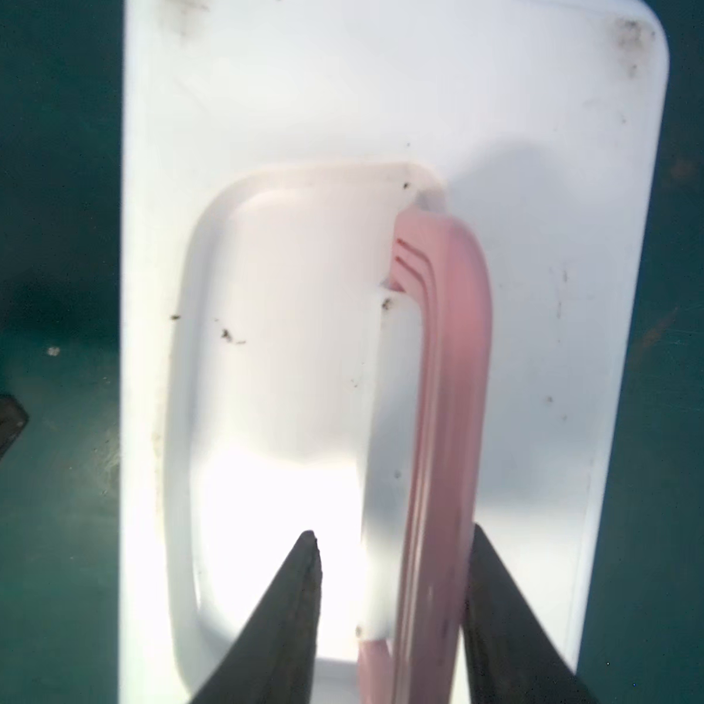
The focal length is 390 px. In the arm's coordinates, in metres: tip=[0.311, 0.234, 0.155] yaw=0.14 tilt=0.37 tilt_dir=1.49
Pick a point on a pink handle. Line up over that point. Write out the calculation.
Pink handle: pixel (450, 365)
Spot straight below the gripper: (376, 560)
Offset right in the image ≈ 0.009 m
Offset up in the image ≈ 0.050 m
Image right, in the arm's axes = (cos(yaw), sin(yaw)) = (cos(0.14), sin(0.14)) = (0.990, 0.140)
Image up, in the arm's axes = (-sin(yaw), cos(yaw)) = (-0.140, 0.990)
Move = offset right × image right + offset up × image up = 0.009 × (0.990, 0.140) + 0.050 × (-0.140, 0.990) = (0.002, 0.051) m
Goal = tip + move = (0.311, 0.234) + (0.002, 0.051) = (0.313, 0.285) m
Length of the move = √(0.002² + 0.051²) = 0.051 m
Lined up before moving (within 0.02 m)? 0.051 ≥ 0.02, so no
